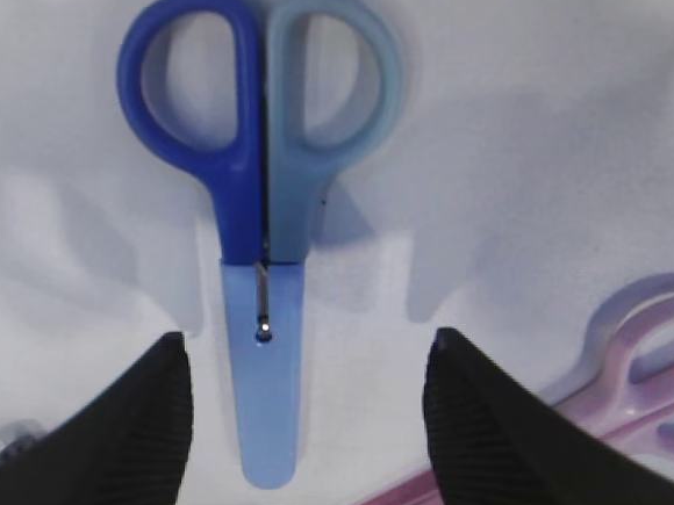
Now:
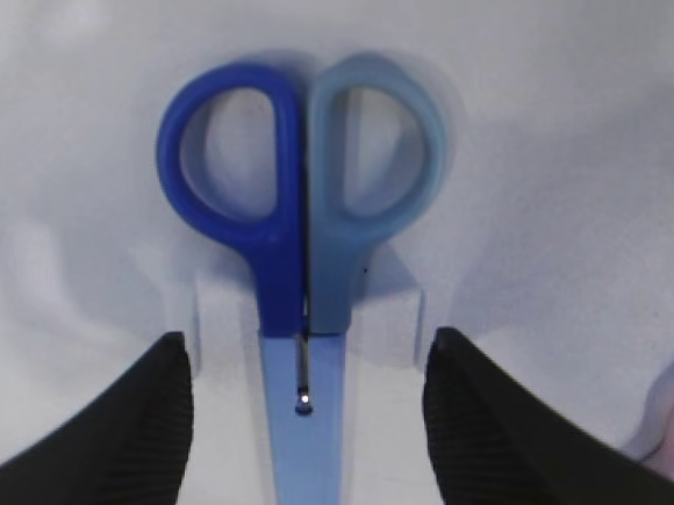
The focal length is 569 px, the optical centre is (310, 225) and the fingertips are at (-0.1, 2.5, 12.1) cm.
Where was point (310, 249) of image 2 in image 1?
[270, 177]
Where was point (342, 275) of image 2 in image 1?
[300, 205]
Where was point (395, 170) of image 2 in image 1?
[352, 101]
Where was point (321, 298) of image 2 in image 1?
[280, 228]
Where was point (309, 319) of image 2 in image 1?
[269, 248]
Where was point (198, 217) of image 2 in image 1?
[160, 145]
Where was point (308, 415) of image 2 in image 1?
[268, 342]
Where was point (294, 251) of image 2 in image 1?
[254, 179]
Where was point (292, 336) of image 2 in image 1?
[252, 264]
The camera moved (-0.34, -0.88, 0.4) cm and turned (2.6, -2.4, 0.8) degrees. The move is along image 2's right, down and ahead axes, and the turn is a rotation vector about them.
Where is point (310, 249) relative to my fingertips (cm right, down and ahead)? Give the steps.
Same point in image 1: (270, 177)
Lens distortion: small
With the camera's turn undone = (270, 177) rotated by (-2.6, 2.4, -0.8) degrees = (293, 203)
Parallax in y = 203 - 249 = -46 px
Pixels from centre = 203 - 225 = -22 px
Depth = (focal length * move down - pixels from centre * move ahead) / parallax = (569 * (-0.88) - (-22) * 0.4) / (-46) = (-500.72 - (-8.8)) / (-46) = -491.92 / (-46) = 10.7 cm
Right of the camera = (x - centre x) * depth / focal length = (310 - 310) * 10.7 / 569 = 0.0 cm
Down from the camera = (y - centre y) * depth / focal length = (249 - 225) * 10.7 / 569 = 0.5 cm
Offset = (right, down, depth) - fingertips = (0.0, 0.5, 10.7) - (-0.1, 2.5, 12.1) = (0.1, -2.0, -1.4) cm
Between the fingers? no
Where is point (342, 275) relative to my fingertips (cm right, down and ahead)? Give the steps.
Same point in image 1: (300, 205)
Lens distortion: small
With the camera's turn undone = (300, 205) rotated by (-2.6, 2.4, -0.8) degrees = (324, 231)
Parallax in y = 231 - 275 = -44 px
Pixels from centre = 231 - 225 = 6 px
Depth = (focal length * move down - pixels from centre * move ahead) / parallax = (569 * (-0.88) - 6 * 0.4) / (-44) = (-500.72 - 2.4) / (-44) = -503.12 / (-44) = 11.4 cm
Right of the camera = (x - centre x) * depth / focal length = (342 - 310) * 11.4 / 569 = 0.6 cm
Down from the camera = (y - centre y) * depth / focal length = (275 - 225) * 11.4 / 569 = 1.0 cm
Offset = (right, down, depth) - fingertips = (0.6, 1.0, 11.4) - (-0.1, 2.5, 12.1) = (0.7, -1.5, -0.7) cm
Between the fingers? maybe
